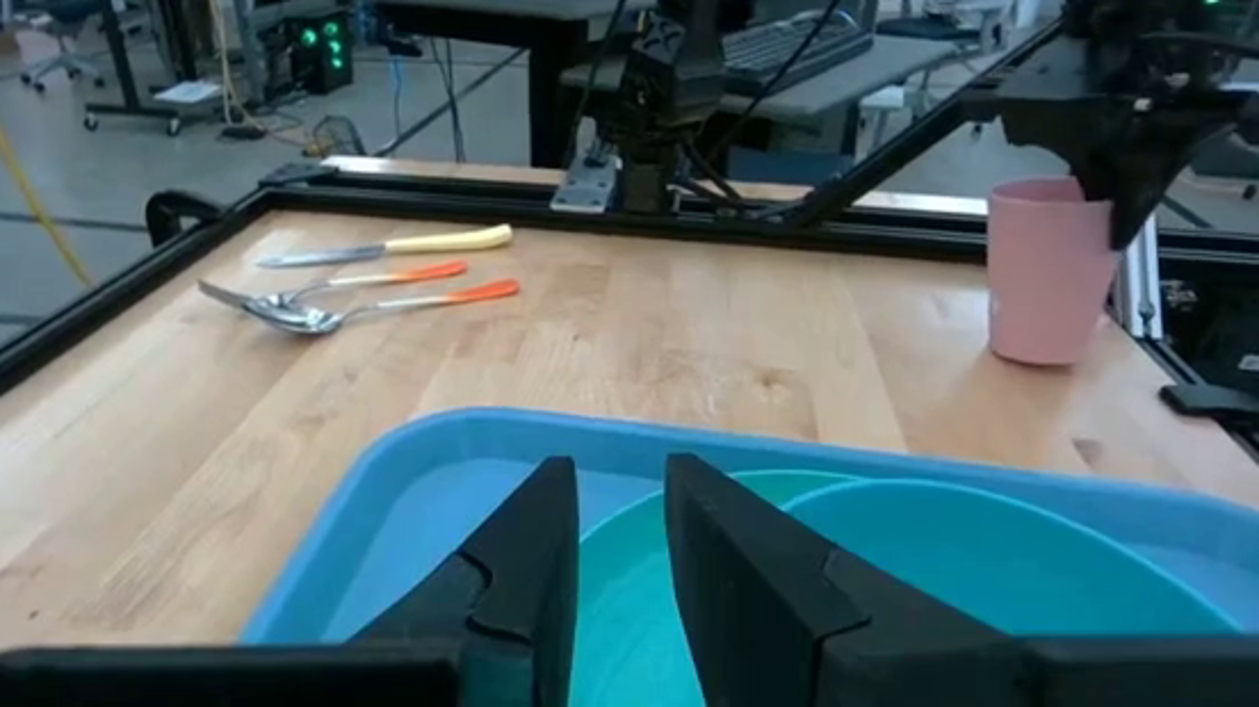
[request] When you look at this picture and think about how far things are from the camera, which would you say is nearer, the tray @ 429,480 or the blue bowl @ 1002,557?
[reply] the blue bowl
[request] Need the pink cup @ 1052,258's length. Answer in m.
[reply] 0.116 metres
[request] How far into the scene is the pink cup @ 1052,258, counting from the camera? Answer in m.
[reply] 0.436 metres
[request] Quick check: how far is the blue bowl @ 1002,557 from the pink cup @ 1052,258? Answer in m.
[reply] 0.269 metres
